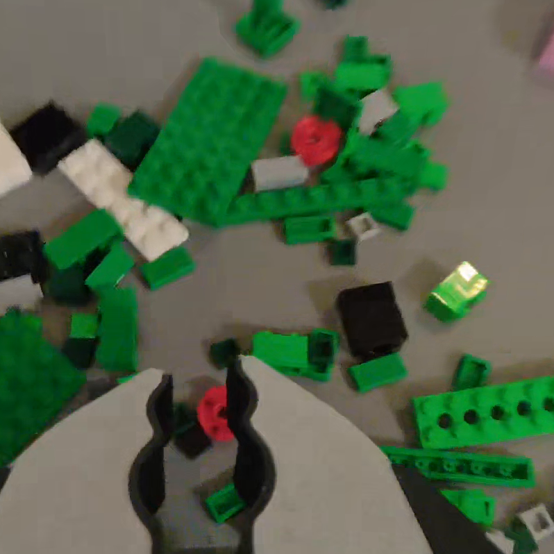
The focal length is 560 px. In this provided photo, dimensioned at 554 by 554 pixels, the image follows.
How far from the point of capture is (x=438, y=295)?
181 millimetres

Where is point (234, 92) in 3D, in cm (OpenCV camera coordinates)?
(-1.7, -5.8, 21.4)

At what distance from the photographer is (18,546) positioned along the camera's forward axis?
69mm

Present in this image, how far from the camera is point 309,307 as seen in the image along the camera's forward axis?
0.18 metres

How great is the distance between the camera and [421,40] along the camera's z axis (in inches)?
9.50

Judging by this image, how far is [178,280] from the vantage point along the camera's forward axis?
0.18 meters

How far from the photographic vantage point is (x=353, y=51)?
232mm

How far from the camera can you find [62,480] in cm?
8.2

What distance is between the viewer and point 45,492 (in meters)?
0.08

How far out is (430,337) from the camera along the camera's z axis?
18.4 cm
